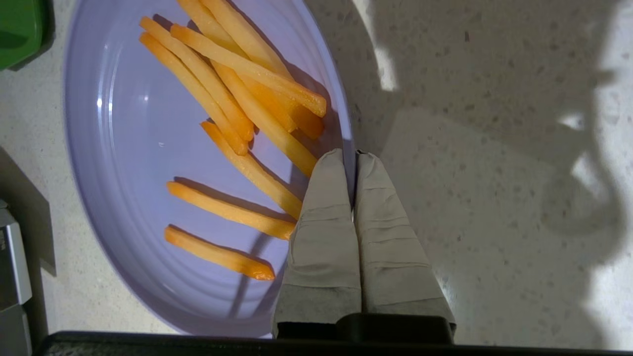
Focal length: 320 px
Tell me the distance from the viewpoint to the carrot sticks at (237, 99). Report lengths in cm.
15.7 cm
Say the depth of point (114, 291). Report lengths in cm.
30.8 cm
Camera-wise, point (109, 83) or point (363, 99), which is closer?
Point (363, 99)
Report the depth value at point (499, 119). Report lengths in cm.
12.8 cm
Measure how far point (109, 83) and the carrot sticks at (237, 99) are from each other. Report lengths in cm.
10.6 cm
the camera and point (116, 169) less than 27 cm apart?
Yes
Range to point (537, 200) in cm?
13.2 cm
